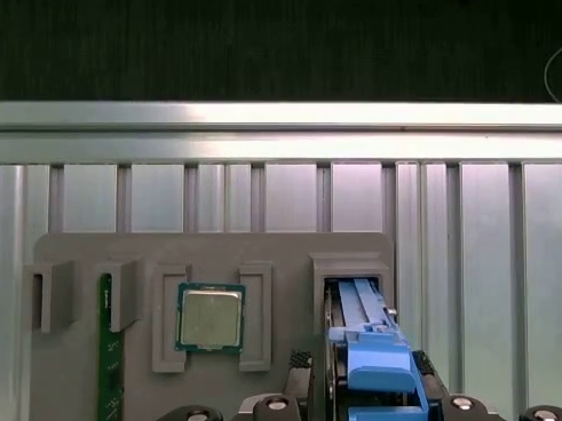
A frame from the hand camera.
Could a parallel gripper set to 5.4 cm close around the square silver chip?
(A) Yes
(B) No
A

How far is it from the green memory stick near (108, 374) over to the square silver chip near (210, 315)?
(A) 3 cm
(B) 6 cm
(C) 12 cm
B

